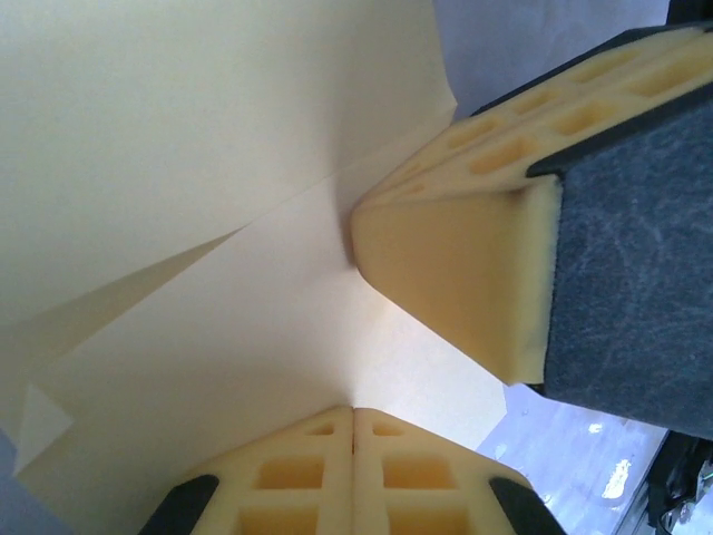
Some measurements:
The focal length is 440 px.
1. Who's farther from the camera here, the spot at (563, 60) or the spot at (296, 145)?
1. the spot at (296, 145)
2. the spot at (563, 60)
2
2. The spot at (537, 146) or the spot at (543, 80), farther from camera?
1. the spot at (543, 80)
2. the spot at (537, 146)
1
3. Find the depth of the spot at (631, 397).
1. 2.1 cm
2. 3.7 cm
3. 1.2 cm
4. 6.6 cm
4
